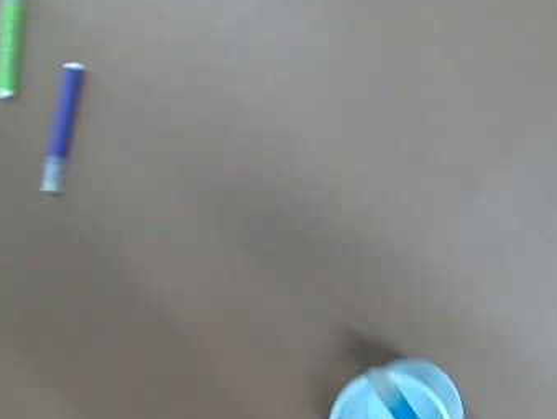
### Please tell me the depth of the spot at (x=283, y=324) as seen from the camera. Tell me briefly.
Around 22.2 in.

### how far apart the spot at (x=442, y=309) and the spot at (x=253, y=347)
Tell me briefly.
Approximately 6.8 in.

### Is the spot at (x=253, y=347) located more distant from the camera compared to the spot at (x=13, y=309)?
no

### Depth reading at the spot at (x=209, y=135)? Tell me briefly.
Its depth is about 24.2 in.

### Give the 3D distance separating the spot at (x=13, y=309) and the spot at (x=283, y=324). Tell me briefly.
11.6 in

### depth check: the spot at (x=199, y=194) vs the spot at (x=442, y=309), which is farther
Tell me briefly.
The more distant is the spot at (x=199, y=194).

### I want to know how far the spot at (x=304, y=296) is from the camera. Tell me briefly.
Approximately 22.1 in.

